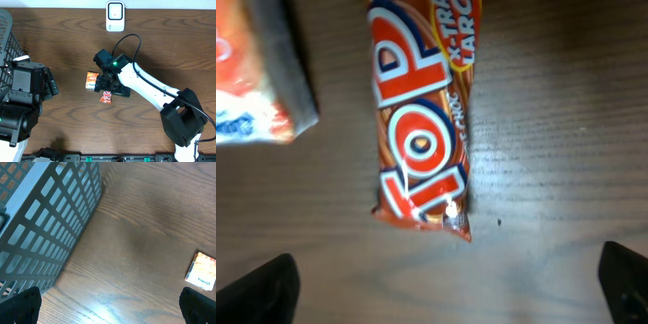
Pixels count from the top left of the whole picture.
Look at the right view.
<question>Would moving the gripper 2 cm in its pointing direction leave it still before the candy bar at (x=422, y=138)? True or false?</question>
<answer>true</answer>
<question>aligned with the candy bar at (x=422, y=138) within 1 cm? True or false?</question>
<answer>false</answer>
